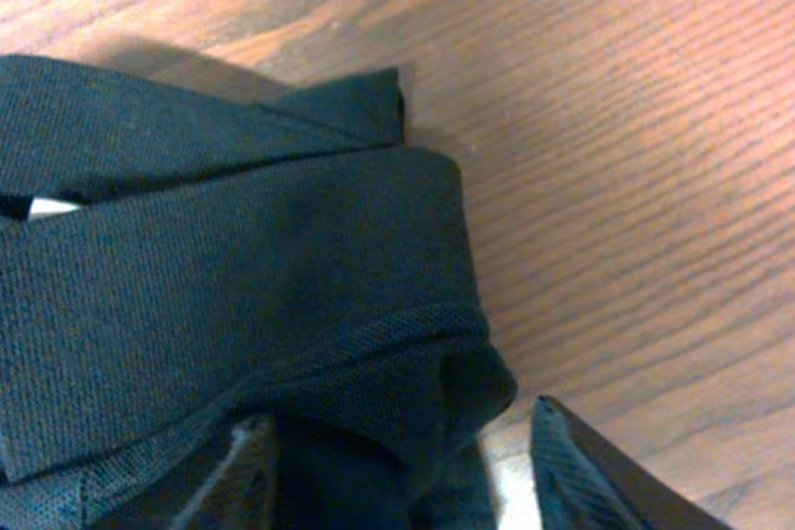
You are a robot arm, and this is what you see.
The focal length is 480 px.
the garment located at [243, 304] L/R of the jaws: left
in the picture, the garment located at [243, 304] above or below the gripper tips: above
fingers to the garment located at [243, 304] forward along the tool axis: 3.4 cm
